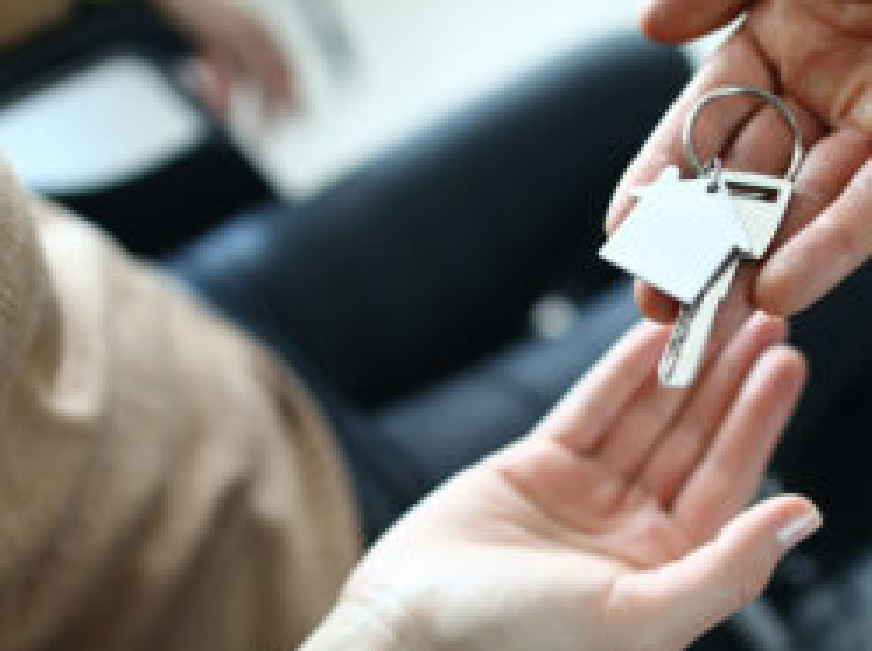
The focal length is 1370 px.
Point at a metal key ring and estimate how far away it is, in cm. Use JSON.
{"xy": [761, 96], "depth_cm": 35.4}
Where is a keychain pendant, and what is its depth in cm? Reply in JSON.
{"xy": [677, 232], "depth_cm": 32.1}
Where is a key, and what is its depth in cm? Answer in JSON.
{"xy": [695, 330], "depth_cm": 32.0}
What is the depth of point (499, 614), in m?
0.34
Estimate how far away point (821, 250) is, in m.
0.32
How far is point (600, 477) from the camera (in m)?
0.38
